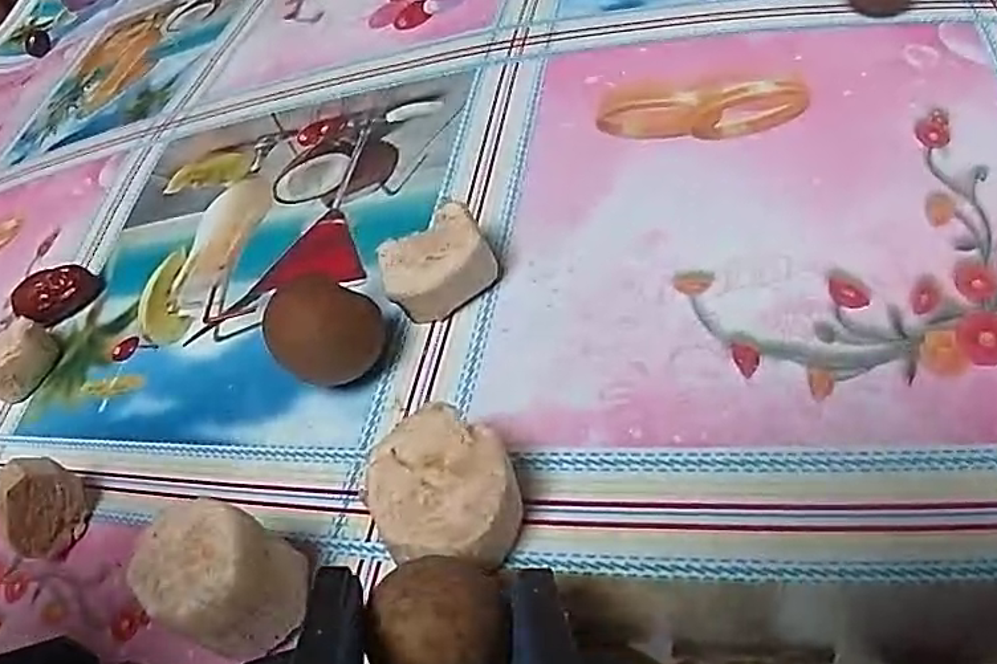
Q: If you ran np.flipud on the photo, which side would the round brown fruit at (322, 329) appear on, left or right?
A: Left
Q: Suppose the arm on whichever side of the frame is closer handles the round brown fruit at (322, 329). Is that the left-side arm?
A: Yes
